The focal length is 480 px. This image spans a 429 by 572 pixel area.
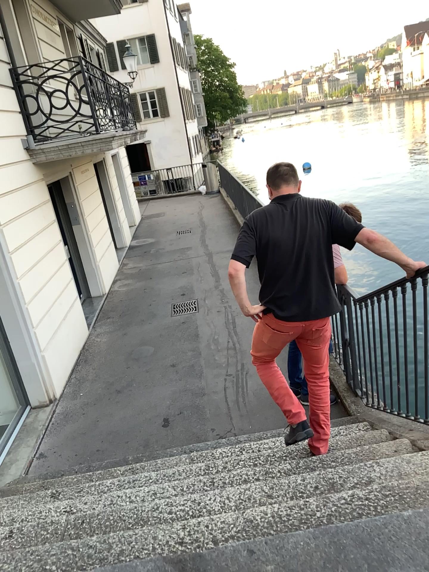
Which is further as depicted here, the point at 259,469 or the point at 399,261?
the point at 259,469

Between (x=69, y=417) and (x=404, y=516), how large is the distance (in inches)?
152

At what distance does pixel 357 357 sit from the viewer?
3.81 meters

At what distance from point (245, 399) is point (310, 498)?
2608 millimetres

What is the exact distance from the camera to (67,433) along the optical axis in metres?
4.47

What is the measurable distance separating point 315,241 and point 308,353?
68 cm

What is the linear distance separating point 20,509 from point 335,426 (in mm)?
2058

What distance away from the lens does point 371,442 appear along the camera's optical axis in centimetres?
280

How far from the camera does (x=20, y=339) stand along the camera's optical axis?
4.78 metres

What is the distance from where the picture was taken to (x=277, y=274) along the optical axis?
250 centimetres

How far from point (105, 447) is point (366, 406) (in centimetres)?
221

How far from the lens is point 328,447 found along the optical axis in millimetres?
2781

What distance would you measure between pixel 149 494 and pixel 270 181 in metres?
1.80

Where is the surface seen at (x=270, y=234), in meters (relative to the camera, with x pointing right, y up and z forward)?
(0.28, 0.25, 2.44)

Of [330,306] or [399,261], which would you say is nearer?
[399,261]

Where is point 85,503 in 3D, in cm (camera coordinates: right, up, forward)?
(-70, -117, 257)

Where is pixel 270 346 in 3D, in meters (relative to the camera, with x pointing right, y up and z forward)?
(0.32, -0.36, 2.74)

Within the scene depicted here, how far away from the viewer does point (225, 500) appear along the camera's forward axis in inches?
87.0

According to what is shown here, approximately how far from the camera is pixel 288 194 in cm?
249

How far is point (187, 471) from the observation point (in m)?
2.92
